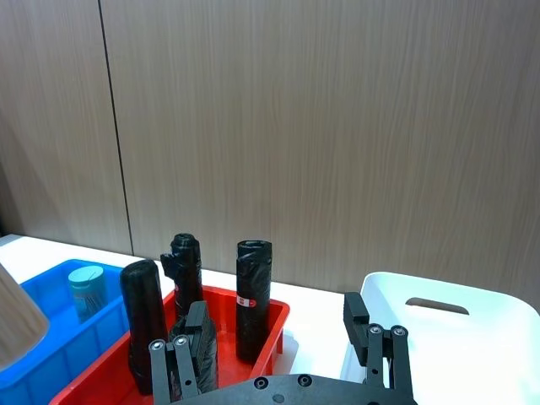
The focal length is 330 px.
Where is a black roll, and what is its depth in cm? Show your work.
Position in the image: (254, 261)
Edges: (237, 301), (268, 301)
Span in pixels = 268 - 237 = 31 px
Physical span ~ 4.1 cm
Distance = focal length * physical span / span in pixels = 330 * 4.1 / 31 = 43.6 cm
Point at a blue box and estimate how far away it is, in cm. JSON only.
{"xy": [70, 346], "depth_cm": 39.4}
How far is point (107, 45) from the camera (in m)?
0.615
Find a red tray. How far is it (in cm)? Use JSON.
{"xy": [105, 383], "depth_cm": 36.6}
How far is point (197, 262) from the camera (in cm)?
45.5
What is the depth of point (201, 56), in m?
0.570
